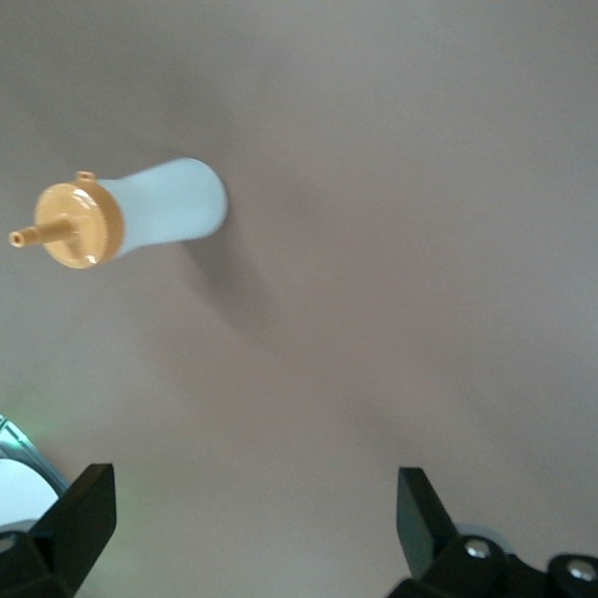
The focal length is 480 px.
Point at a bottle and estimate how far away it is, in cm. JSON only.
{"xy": [91, 221], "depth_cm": 28.8}
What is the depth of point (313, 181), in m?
0.396
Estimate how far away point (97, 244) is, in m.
0.292
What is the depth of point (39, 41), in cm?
44.3
